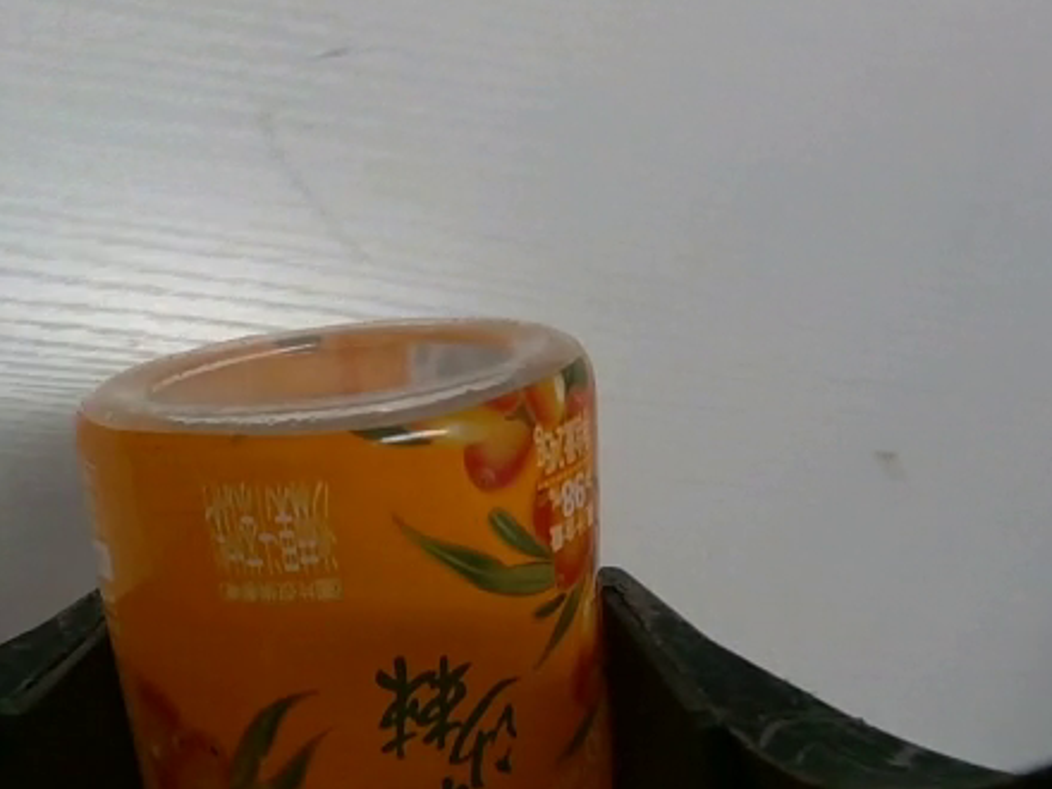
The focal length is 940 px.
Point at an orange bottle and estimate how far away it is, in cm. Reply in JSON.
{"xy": [347, 534], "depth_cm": 8.7}
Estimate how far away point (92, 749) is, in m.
0.105
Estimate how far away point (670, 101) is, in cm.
24.3
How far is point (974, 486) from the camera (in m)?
0.291
